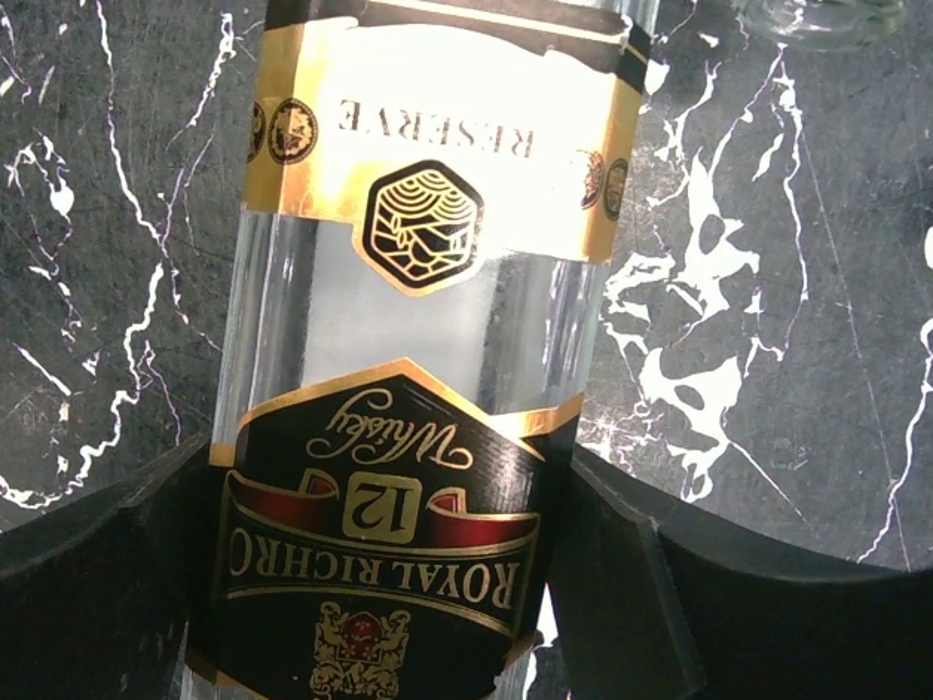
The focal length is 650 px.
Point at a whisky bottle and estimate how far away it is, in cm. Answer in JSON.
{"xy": [447, 107], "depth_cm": 9.5}
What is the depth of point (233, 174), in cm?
15.8
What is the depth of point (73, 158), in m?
0.16
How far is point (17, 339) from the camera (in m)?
0.17
